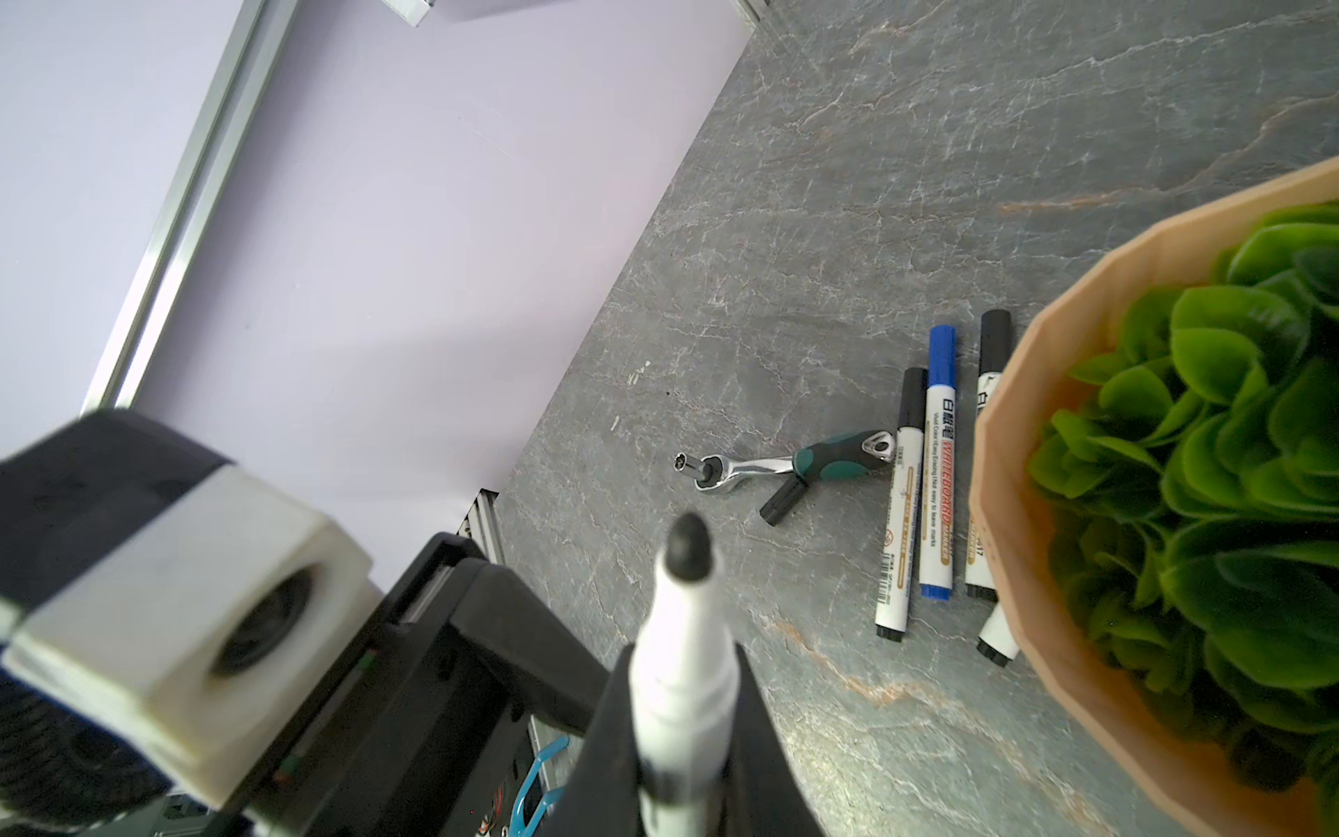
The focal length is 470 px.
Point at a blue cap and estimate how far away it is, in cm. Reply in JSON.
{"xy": [941, 335], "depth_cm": 26.6}
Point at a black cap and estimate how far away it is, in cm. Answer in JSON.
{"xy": [997, 321], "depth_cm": 24.8}
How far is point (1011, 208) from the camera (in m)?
0.272
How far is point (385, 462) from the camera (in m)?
0.613
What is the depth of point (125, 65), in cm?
38.7
